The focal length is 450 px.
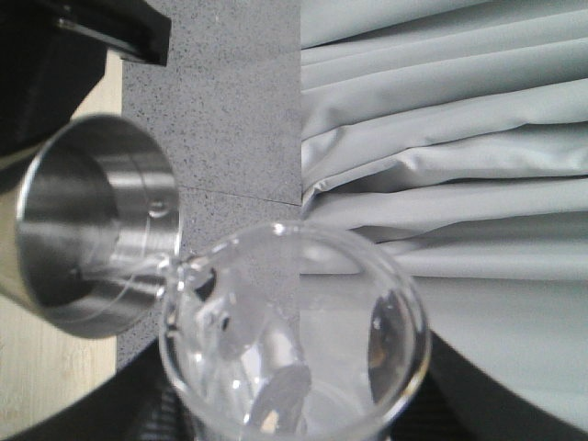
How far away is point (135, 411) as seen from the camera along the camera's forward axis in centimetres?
6.9

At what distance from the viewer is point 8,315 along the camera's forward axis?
0.658ft

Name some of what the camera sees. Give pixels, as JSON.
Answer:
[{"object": "small clear glass beaker", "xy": [295, 340]}]

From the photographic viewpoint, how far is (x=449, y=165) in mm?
482

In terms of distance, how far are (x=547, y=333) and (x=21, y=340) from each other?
499mm

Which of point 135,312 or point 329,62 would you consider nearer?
point 135,312

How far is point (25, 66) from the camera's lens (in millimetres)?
111

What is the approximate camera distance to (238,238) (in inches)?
3.91

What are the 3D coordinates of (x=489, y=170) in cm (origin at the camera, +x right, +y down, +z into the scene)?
(19.8, -4.2, 46.8)

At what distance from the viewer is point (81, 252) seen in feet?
0.346

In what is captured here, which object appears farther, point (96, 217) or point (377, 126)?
point (377, 126)

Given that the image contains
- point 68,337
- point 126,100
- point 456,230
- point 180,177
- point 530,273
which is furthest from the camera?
point 456,230

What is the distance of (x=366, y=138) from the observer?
537 millimetres

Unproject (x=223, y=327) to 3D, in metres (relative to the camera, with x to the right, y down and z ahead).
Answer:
(-0.017, 0.028, 0.107)

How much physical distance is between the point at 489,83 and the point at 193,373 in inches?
19.35

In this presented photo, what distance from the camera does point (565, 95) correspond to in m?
0.451

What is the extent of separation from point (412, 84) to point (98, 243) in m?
0.468

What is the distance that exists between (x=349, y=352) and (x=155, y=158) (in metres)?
0.070
